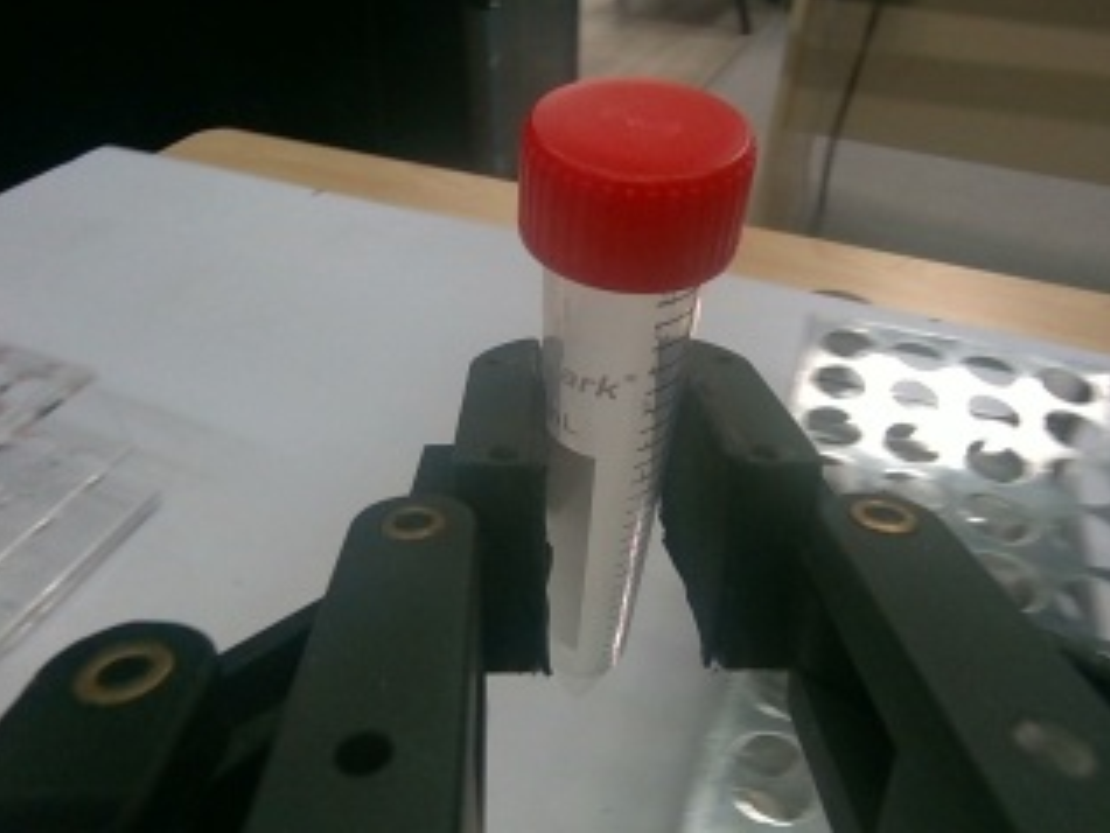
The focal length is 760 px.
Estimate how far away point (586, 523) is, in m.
0.095
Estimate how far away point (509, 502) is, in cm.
7.7
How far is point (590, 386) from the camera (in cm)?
8.0
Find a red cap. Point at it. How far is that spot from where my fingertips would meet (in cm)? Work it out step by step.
Where the fingertips would meet: pixel (609, 457), depth ≈ 11.2 cm
Red cap: pixel (639, 148), depth ≈ 6.2 cm
Ahead = object depth − fingertip depth = 6.2 − 11.2 = -5.0 cm
Right of the fingertips ≈ -0.1 cm
Down from the fingertips ≈ -2.8 cm
Distance = √(ahead² + right² + down²) = √((-5.0)² + (-0.1)² + (-2.8)²) = 5.7 cm
